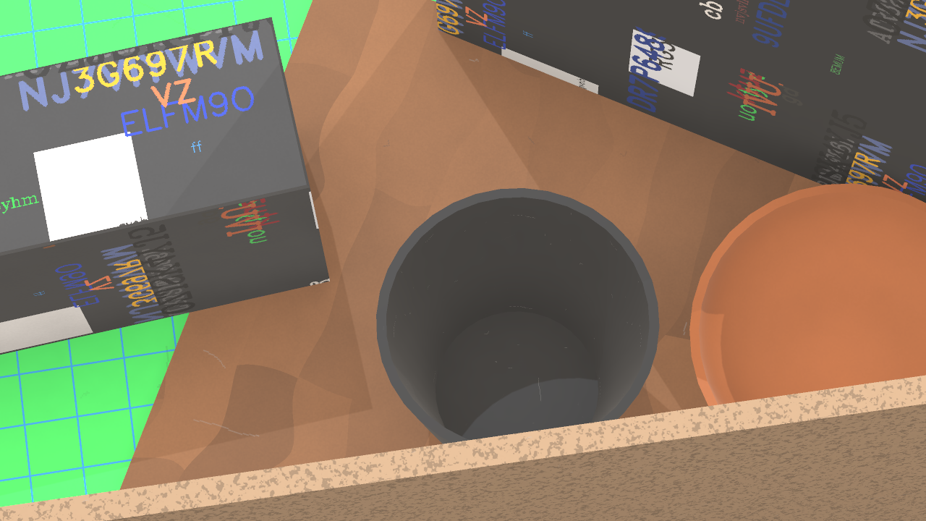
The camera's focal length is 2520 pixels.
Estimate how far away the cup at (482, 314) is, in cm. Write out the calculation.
Actual size: about 8.4 cm
Edge pixels: (377, 329), (654, 290)
Size in the image = sqrt((654 - 377)^2 + (329 - 290)^2) = 280 px
Distance = focal length * actual size / size in the image = 2520 * 8.4 / 280 = 75.6 cm
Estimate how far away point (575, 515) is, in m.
0.664
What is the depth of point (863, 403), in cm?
60.4
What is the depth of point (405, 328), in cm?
78.5
